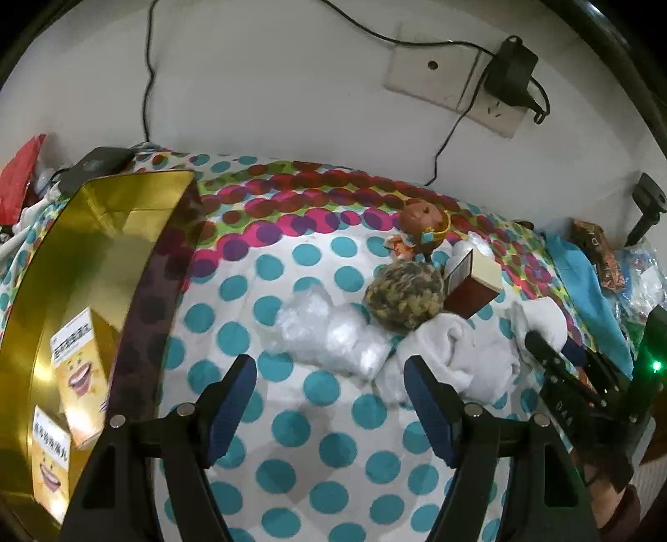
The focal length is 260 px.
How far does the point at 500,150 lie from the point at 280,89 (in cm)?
27.3

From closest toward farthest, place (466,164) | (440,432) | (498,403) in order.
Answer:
(440,432) < (498,403) < (466,164)

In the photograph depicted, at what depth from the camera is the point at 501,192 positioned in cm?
28.6

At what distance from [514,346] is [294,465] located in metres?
0.219

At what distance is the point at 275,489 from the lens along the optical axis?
11.9 cm

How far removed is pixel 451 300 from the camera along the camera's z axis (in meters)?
0.180

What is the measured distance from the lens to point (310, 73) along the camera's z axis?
0.648 ft

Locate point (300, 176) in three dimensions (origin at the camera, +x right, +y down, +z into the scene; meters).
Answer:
(-0.032, -0.127, 0.272)

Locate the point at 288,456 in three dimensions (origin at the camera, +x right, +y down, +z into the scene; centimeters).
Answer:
(-2.5, 10.4, 13.2)

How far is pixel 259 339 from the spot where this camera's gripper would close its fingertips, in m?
0.062

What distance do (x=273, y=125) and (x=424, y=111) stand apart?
174 mm

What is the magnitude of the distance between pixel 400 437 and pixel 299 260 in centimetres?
15.7

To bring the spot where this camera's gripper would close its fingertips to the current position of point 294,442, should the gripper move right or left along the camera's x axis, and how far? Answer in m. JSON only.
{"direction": "left", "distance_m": 0.021}

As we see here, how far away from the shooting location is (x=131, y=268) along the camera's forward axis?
177 mm

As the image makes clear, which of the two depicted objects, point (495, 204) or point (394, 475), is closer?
point (394, 475)

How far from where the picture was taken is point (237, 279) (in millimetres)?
192

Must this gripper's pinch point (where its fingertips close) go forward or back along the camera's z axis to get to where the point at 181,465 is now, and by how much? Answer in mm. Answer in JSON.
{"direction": "back", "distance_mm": 84}

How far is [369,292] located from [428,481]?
14.6cm

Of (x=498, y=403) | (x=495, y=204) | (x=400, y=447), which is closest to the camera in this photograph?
(x=400, y=447)

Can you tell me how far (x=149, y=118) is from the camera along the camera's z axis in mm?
226

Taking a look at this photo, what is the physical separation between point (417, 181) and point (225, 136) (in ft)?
0.839

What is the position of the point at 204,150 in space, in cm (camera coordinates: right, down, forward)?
(-16.6, -18.4, 27.8)

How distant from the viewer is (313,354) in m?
0.148

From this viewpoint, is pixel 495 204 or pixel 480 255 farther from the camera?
pixel 495 204

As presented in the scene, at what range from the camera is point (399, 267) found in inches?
6.45

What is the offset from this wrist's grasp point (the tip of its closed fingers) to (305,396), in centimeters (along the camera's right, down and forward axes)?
(-1.5, 3.5, 2.5)

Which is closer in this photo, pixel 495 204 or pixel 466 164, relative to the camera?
pixel 466 164
